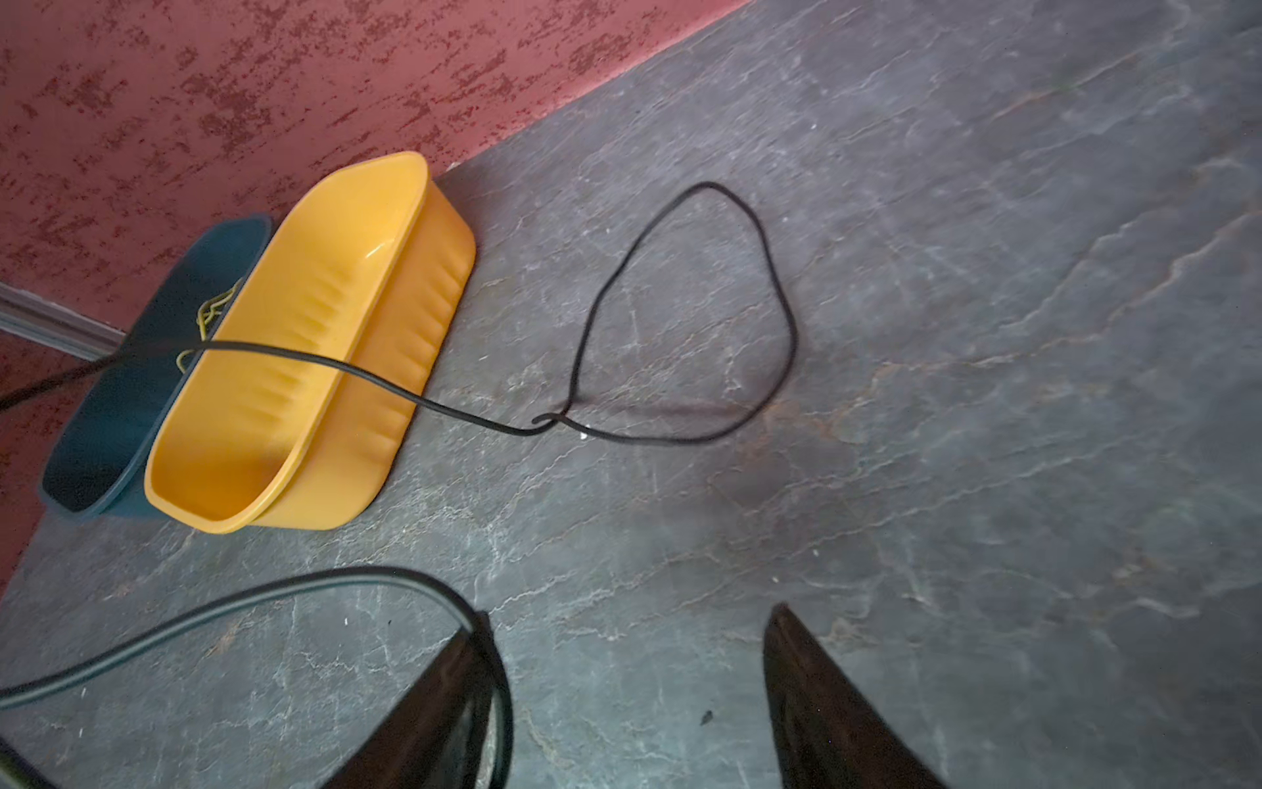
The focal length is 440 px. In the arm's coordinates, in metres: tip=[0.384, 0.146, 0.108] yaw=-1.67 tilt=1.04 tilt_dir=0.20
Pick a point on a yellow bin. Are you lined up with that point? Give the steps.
Yellow bin: pixel (278, 439)
Going straight down, the gripper lands at: (731, 637)
Gap right in the picture ≈ -0.327 m
Gap up in the picture ≈ 0.128 m
Picture right, in the arm's axes = (cos(yaw), sin(yaw)) = (cos(-1.67), sin(-1.67)) = (-0.099, -0.995)
Picture up, in the arm's axes = (-sin(yaw), cos(yaw)) = (0.995, -0.099)
Move = gap right × picture right + gap up × picture up = -0.327 × (-0.099, -0.995) + 0.128 × (0.995, -0.099) = (0.160, 0.313) m
Goal = tip + move = (0.384, 0.146) + (0.160, 0.313) = (0.544, 0.459) m
Distance to move = √(0.160² + 0.313²) = 0.352 m
Lined up (within 0.02 m)? 0.352 ≥ 0.02, so no
